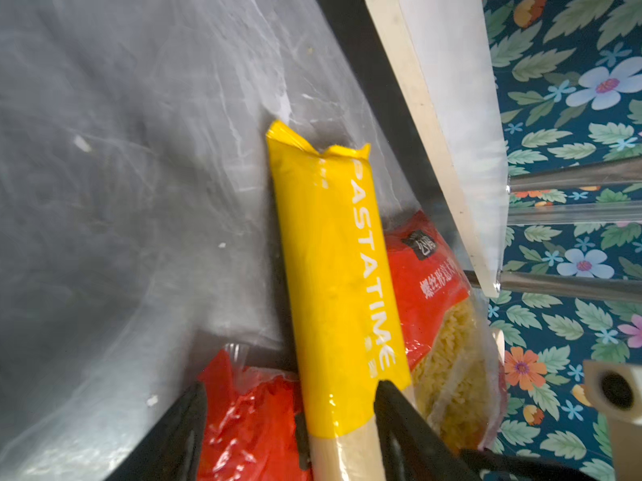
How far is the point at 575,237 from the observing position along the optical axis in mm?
732

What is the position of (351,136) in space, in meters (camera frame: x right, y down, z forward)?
(0.024, -0.082, 0.232)

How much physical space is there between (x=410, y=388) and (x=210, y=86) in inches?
8.30

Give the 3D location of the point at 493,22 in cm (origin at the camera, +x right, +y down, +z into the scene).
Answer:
(25.1, -30.0, 42.7)

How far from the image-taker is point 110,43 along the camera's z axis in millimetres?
99

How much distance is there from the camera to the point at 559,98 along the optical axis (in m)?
0.51

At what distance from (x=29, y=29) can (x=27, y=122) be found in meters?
0.03

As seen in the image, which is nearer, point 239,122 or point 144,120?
point 144,120

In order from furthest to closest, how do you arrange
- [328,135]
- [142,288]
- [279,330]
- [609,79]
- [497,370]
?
1. [609,79]
2. [497,370]
3. [328,135]
4. [279,330]
5. [142,288]

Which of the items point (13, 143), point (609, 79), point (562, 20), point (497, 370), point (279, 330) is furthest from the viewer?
point (609, 79)

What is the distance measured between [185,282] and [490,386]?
0.27 m

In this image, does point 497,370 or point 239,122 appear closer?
point 239,122

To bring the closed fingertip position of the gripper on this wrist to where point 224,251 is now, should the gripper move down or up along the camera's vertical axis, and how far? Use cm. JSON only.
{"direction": "up", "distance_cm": 4.6}

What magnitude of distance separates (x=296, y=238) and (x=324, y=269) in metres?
0.02

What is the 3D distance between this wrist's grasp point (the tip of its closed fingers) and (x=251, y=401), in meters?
0.04

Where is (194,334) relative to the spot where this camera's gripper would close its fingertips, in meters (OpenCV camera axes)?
(-0.052, -0.008, 0.034)

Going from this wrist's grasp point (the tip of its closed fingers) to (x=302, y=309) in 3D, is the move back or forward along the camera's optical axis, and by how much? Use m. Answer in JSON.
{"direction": "forward", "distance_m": 0.054}

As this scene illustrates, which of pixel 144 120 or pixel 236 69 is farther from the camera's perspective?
pixel 236 69

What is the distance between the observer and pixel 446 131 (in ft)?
0.71

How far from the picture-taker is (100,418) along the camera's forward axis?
0.318ft

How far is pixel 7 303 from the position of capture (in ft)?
0.25

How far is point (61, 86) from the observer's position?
0.288 ft

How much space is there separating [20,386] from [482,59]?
416mm

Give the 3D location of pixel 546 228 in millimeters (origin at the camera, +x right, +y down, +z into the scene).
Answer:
(590, -28, 775)

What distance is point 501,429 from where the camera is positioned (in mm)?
661

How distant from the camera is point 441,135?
0.690ft

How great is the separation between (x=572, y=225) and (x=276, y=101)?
2.873 ft
